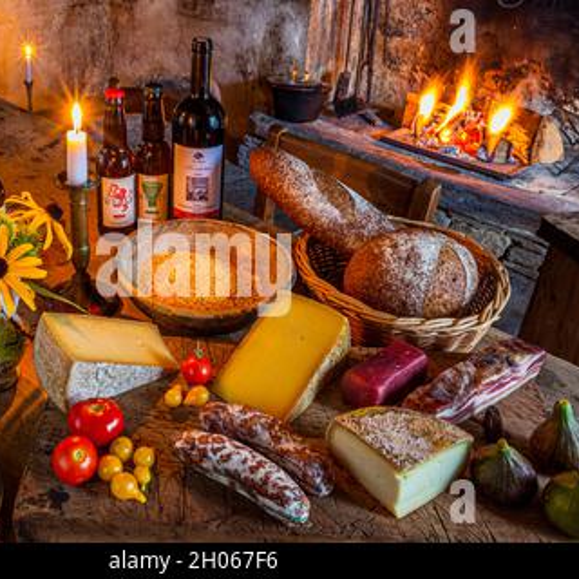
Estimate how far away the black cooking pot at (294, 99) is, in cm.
347.1
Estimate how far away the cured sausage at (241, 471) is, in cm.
96.9
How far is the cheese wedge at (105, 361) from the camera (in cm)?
115.0
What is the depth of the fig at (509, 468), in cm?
98.9
